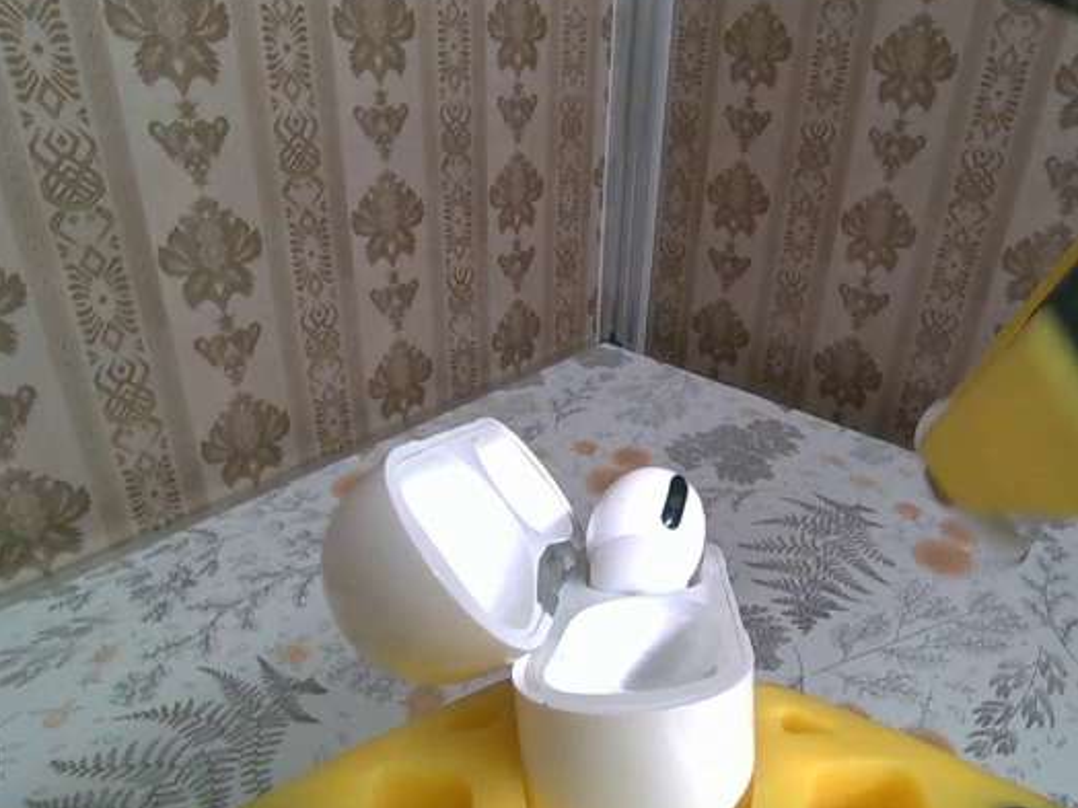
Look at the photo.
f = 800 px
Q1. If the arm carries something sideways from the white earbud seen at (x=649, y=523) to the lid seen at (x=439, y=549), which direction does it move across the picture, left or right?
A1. left

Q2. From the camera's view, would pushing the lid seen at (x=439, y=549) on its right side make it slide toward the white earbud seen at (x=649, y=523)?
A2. no

